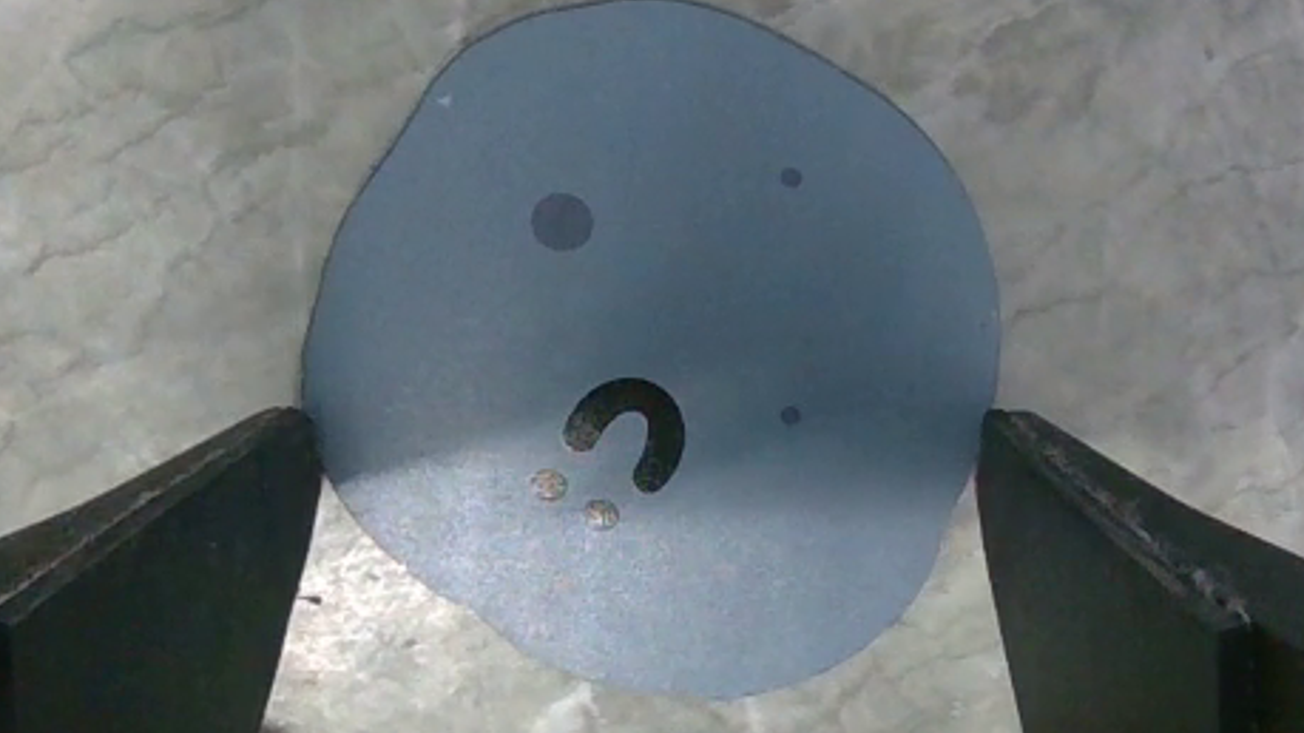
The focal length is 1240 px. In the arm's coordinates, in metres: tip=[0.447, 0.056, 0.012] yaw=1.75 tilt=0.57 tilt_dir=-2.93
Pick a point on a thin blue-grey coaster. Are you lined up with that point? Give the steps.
Thin blue-grey coaster: at (654, 345)
Going straight down, the gripper lands at: (646, 430)
Offset right in the picture ≈ 0.002 m
Offset up in the picture ≈ 0.011 m
Picture right, in the arm's axes = (cos(yaw), sin(yaw)) = (cos(1.75), sin(1.75)) = (-0.178, 0.984)
Picture up, in the arm's axes = (-sin(yaw), cos(yaw)) = (-0.984, -0.178)
Move = offset right · picture right + offset up · picture up = 0.002 · (-0.178, 0.984) + 0.011 · (-0.984, -0.178) = (-0.011, 0.000) m
New position = tip + move = (0.447, 0.056) + (-0.011, 0.000) = (0.436, 0.056) m
Length of the move = √((-0.011)² + 0.000²) = 0.011 m
Lined up (within 0.02 m)? 0.011 < 0.02, so yes
